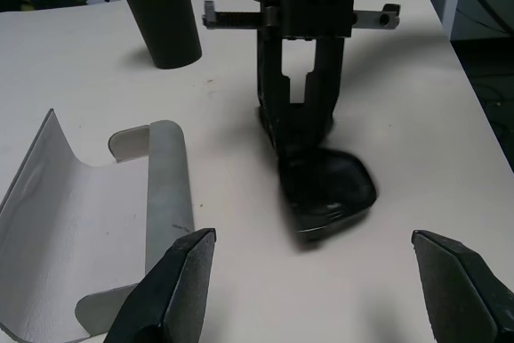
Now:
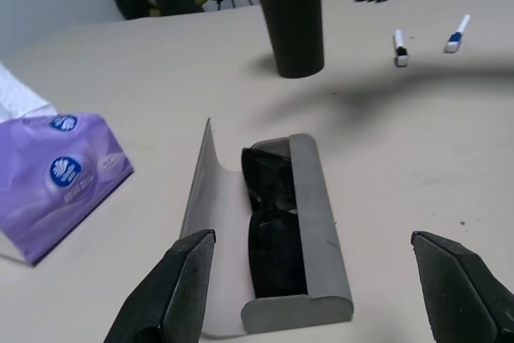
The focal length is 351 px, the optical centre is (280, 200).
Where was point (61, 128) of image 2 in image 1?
out of view
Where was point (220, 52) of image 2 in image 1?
[94, 45]
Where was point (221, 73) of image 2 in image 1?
[93, 67]
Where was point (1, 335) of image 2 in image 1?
out of view
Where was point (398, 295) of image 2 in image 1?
[252, 270]
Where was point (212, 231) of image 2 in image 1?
on the gripper
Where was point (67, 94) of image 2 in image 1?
out of view
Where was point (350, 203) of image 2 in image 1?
[214, 186]
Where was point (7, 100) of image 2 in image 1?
out of view
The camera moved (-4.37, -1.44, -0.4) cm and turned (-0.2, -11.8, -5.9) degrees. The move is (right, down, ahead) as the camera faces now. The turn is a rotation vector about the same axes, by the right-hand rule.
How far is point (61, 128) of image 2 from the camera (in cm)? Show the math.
Match in image 1: out of view, so can't triangulate
Depth by eye ≈ 27.9 cm
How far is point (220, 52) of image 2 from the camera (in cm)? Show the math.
Match in image 1: (94, 45)
Lens distortion: small
With the camera's turn undone = (94, 45) rotated by (0.2, 11.8, 5.9) degrees = (193, 42)
Shift in x = 193 - 220 = -27 px
Pixels from centre = 193 - 280 = -87 px
Depth = (focal length · move right - pixels from centre · move ahead) / shift = (351 · (-4.37) - (-87) · (-0.4)) / (-27) = (-1533.87 - 34.8) / (-27) = -1568.67 / (-27) = 58.1 cm
